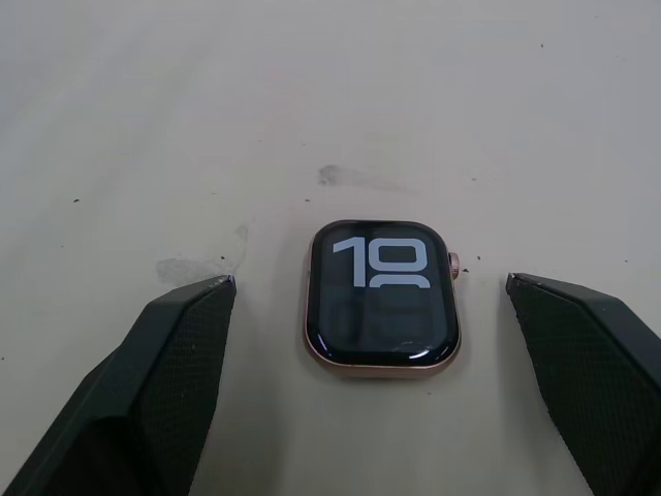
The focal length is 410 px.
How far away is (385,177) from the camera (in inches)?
5.09

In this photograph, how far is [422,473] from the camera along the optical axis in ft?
0.27

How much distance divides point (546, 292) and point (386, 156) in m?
0.07

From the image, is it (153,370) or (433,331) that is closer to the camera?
(153,370)

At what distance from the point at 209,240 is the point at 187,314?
0.151 ft

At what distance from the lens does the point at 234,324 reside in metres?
0.10

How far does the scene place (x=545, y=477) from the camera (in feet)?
0.27

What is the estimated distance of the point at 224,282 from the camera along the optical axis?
9.7 cm

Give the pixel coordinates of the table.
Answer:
(496, 115)

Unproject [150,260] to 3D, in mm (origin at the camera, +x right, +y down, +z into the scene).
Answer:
(-49, 5, 110)

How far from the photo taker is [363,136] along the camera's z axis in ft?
0.46

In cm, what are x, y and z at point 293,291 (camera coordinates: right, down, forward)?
(-1.0, 1.2, 10.5)

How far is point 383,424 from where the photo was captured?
0.09 meters

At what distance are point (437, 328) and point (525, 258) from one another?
0.04 m

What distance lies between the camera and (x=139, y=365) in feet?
0.20

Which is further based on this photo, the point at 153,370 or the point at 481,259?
the point at 481,259

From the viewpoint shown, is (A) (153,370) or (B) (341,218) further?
(B) (341,218)

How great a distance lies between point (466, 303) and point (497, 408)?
25 mm
